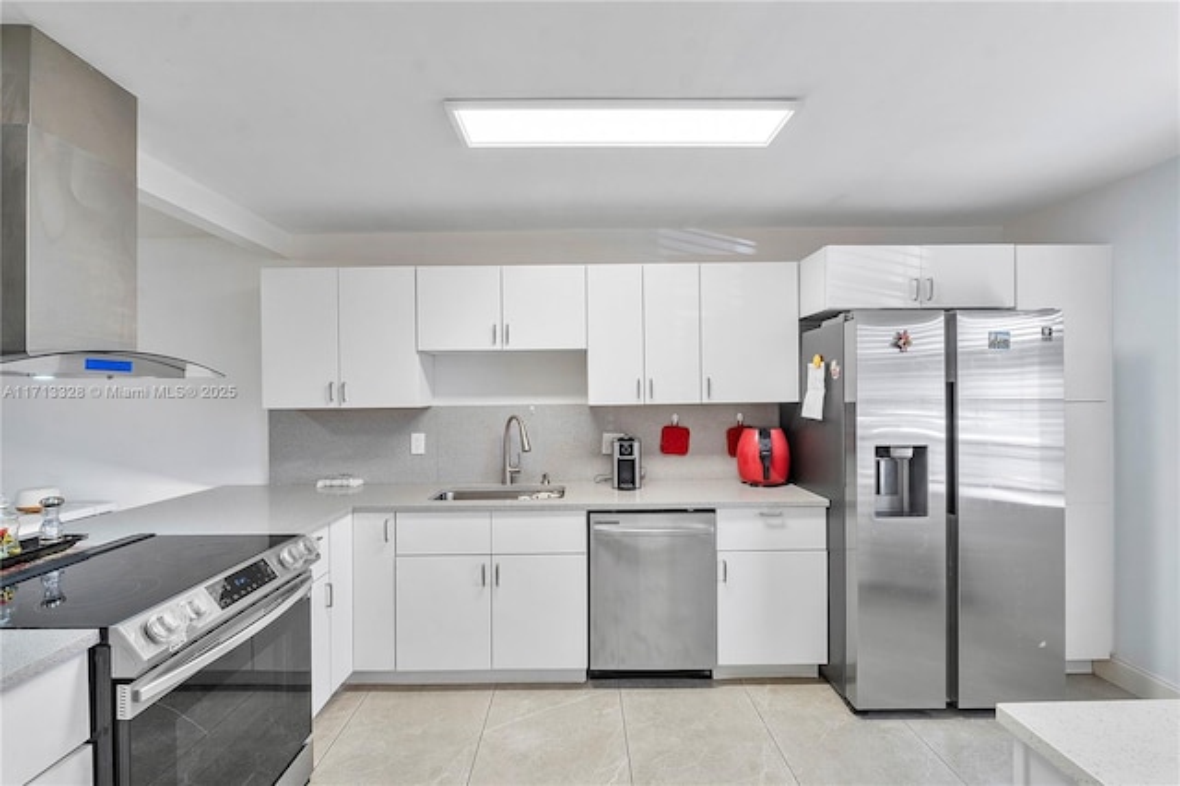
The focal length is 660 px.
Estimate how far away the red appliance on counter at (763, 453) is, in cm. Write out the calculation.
Edge pixels: (763, 427), (763, 486)
Actual size: about 32.2 cm
Size in the image = 486 - 427 = 59 px
Distance from the camera = focal length * actual size / size in the image = 660 * 32.2 / 59 = 360.2 cm
